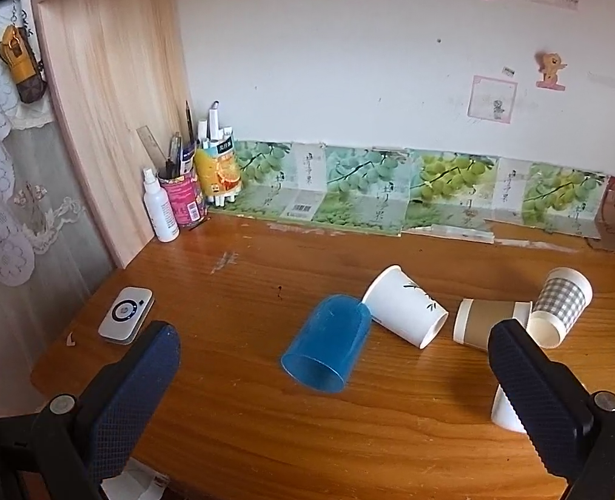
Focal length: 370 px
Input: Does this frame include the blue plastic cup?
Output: yes
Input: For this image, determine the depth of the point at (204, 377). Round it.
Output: 42 centimetres
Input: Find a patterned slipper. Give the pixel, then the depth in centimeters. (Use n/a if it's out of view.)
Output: n/a
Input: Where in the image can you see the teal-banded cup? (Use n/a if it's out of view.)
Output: n/a
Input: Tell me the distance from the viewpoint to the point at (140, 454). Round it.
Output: 34 centimetres
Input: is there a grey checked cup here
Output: yes
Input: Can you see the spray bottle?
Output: yes
